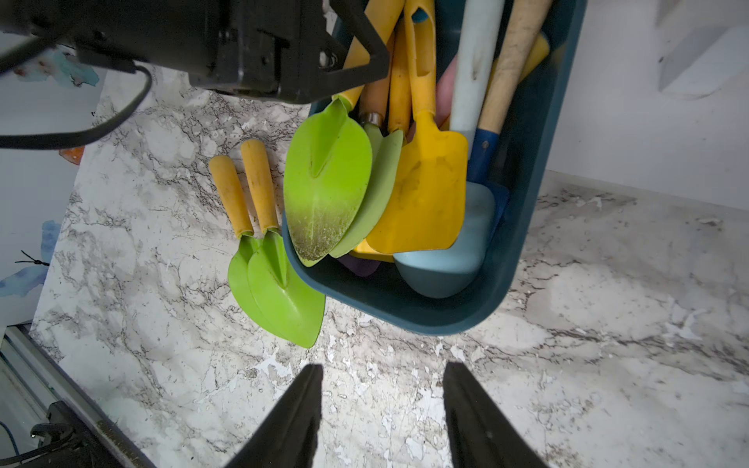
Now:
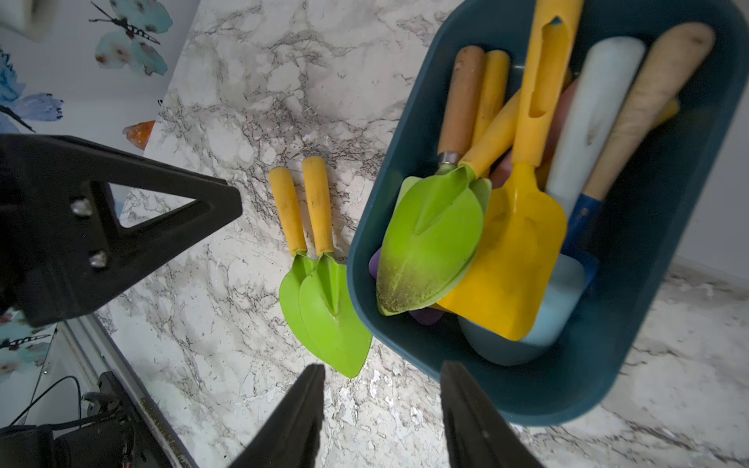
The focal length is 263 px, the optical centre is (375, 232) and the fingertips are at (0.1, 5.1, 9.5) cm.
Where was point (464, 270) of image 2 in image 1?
[371, 196]
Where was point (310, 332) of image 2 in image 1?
[262, 309]
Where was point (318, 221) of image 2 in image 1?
[259, 199]
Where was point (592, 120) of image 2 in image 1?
[474, 58]
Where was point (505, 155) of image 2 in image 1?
[413, 109]
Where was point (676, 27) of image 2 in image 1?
out of view
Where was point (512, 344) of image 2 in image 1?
[443, 276]
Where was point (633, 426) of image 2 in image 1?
[553, 332]
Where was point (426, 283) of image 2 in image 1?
[339, 219]
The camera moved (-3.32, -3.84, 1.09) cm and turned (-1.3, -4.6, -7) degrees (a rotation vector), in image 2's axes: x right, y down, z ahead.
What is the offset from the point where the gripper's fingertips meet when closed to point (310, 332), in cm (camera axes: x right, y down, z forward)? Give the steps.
Same point in image 1: (262, 309)
Lens distortion: small
With the camera's turn undone = (262, 309) rotated by (1.3, 4.6, 7) degrees = (279, 288)
Shift in y = 288 - 332 = -44 px
Pixels from centre = 288 - 232 = 56 px
Depth = (focal length × move down - pixels from centre × move ahead) / shift = (263 × (-3.84) - 56 × 1.09) / (-44) = (-1009.92 - 61.04) / (-44) = -1070.96 / (-44) = 24.3 cm
Right of the camera ≈ -6.0 cm
Down from the camera ≈ 8.6 cm
From the fingertips = (right, down, depth) - fingertips = (-6.0, 8.6, 24.3) - (0.1, 5.1, 9.5) = (-6.1, 3.5, 14.8) cm
Between the fingers? no
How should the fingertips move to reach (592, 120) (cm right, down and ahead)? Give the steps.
Same point in image 1: (474, 58)
Lens distortion: small
With the camera's turn undone = (474, 58) rotated by (1.3, 4.6, 7) degrees = (523, 58)
Shift in x = 523 - 592 = -69 px
Pixels from centre = 523 - 375 = 148 px
Depth = (focal length × move right - pixels from centre × move ahead) / shift = (263 × (-3.32) - 148 × 1.09) / (-69) = (-873.16 - 161.32) / (-69) = -1034.48 / (-69) = 15.0 cm
Right of the camera ≈ 12.4 cm
Down from the camera ≈ -5.9 cm
From the fingertips = (right, down, depth) - fingertips = (12.4, -5.9, 15.0) - (0.1, 5.1, 9.5) = (12.3, -11.0, 5.5) cm
Between the fingers? no
